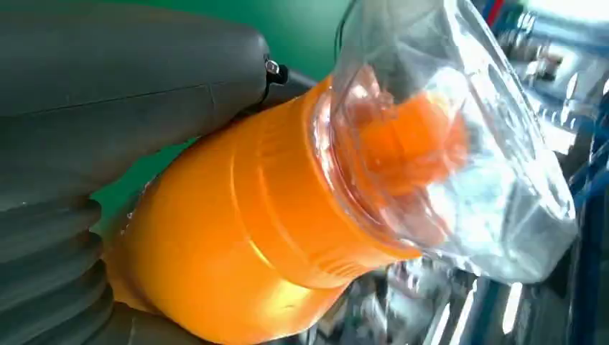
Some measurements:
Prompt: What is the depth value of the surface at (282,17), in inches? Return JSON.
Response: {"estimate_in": 17.5}

